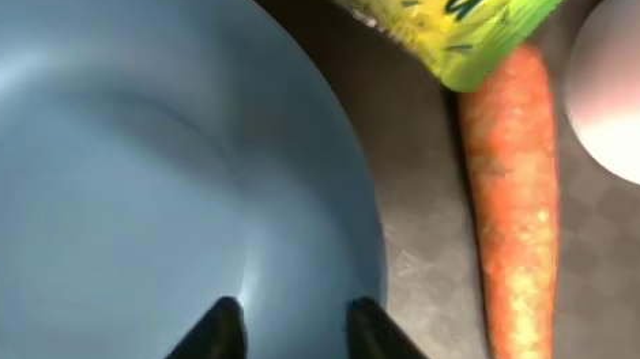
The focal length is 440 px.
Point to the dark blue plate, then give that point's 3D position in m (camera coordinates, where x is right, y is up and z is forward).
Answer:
[85, 177], at (-0.092, 0.001, 0.166)

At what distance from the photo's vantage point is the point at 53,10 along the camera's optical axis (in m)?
0.140

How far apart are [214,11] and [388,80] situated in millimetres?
70

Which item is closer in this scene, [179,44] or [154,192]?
[179,44]

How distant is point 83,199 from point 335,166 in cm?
10.4

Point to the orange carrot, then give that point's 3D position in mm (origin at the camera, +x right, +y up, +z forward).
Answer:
(512, 218), at (62, -12, 147)

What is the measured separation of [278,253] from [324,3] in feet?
0.310

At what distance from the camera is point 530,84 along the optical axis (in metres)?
0.139

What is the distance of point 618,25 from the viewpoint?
147mm

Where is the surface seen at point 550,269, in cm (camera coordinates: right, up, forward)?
(7.5, -3.0, 15.1)

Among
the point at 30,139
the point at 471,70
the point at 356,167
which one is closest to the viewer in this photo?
the point at 356,167

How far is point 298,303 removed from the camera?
0.530ft

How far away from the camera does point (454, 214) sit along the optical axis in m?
0.170

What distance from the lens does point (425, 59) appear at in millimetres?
145

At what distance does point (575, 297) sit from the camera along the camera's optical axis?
17.3 cm

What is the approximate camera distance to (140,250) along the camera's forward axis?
169 mm

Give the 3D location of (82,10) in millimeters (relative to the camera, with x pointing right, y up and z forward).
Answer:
(-79, 57, 140)

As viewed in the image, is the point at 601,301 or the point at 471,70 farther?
the point at 601,301

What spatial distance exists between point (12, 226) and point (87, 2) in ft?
0.311
